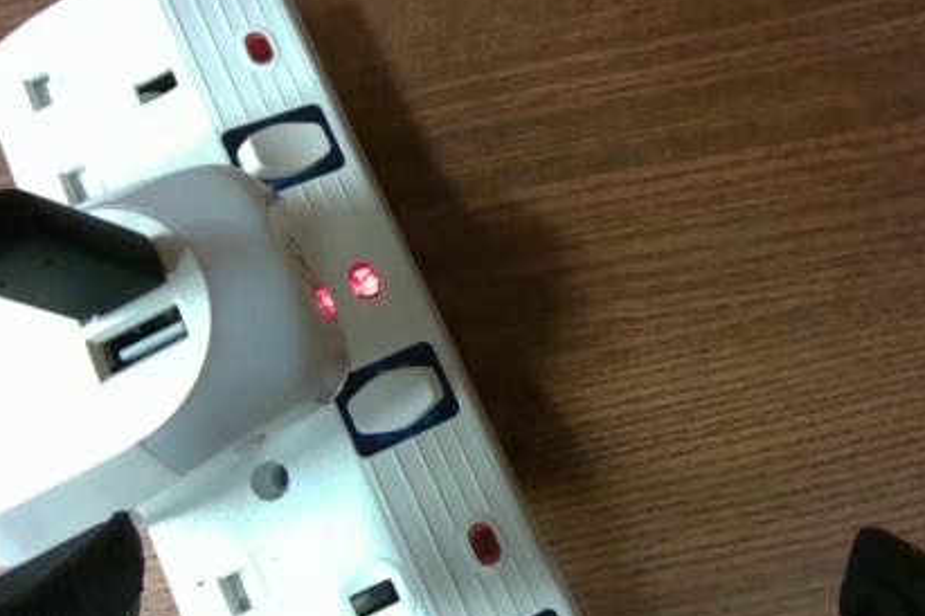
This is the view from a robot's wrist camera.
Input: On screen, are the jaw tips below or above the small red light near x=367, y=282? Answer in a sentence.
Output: In the frame, the jaw tips are below the small red light near x=367, y=282.
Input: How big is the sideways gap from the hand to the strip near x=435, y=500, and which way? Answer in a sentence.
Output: Centering the tool tip on the strip near x=435, y=500 calls for a sideways translation of 0.01m to the left.
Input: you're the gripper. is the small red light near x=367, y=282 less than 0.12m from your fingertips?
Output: yes
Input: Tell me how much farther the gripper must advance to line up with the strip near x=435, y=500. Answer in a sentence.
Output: Measured along the approach axis, the fingertips are short of the strip near x=435, y=500 by 0.03m.
